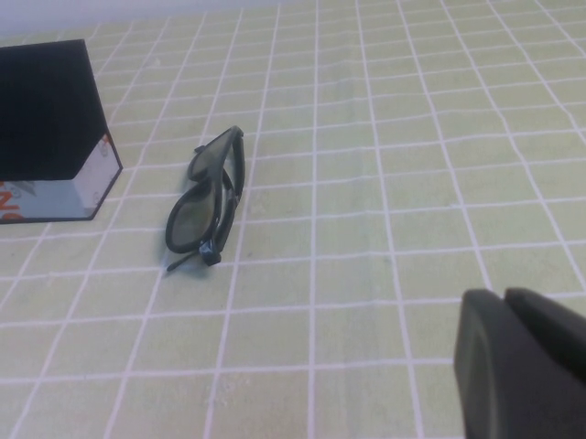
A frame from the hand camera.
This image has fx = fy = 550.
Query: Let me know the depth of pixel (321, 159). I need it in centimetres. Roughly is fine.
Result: 45 cm.
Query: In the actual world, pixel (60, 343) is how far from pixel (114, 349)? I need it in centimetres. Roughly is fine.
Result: 4 cm.
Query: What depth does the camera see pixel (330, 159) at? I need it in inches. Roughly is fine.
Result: 18 in.
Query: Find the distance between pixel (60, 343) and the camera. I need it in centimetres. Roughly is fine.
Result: 33 cm.
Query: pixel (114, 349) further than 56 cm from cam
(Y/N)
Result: N.
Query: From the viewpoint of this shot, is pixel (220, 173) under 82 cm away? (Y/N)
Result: Y.
